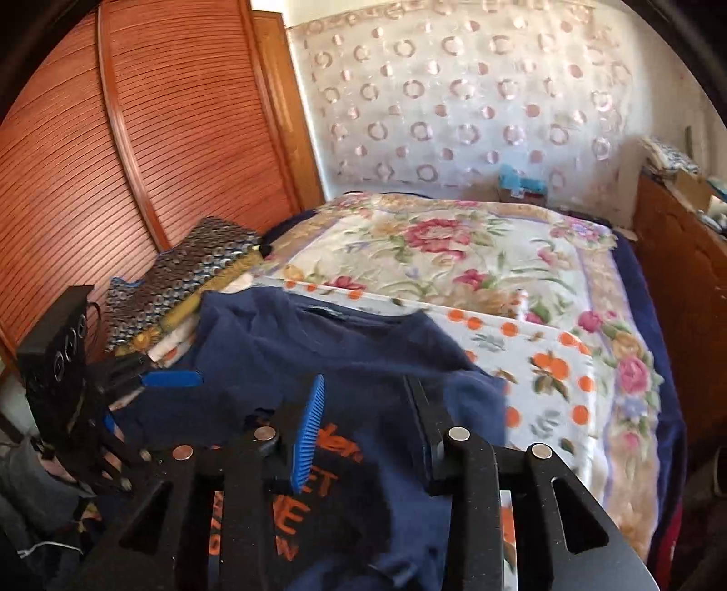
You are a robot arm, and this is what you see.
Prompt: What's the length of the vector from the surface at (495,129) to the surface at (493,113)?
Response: 11.0 cm

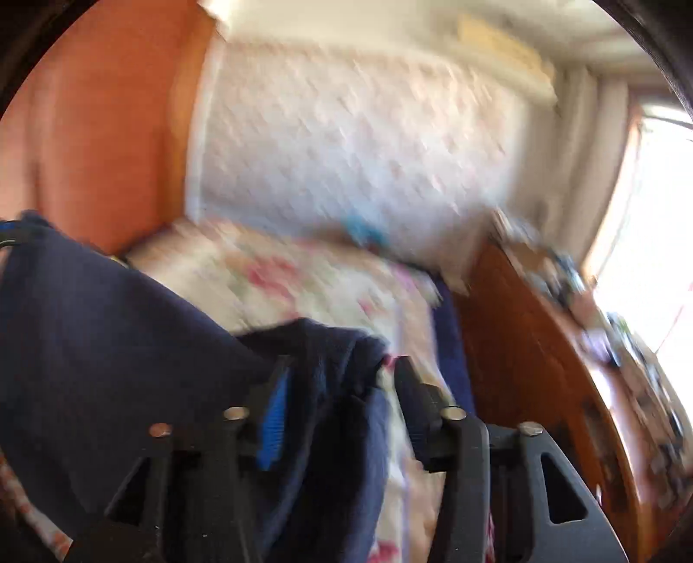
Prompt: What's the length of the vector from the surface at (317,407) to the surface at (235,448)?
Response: 6.0 cm

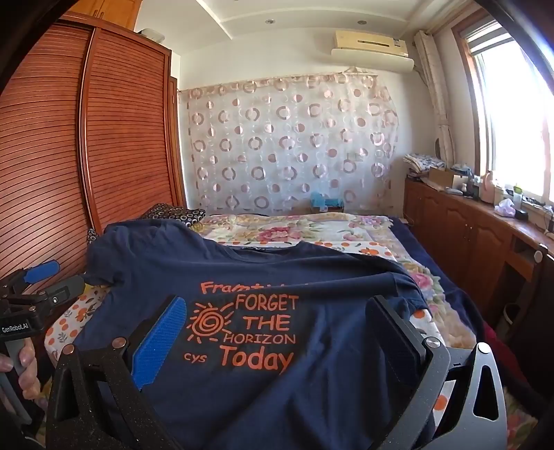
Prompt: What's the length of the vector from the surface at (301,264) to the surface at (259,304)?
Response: 13.7 cm

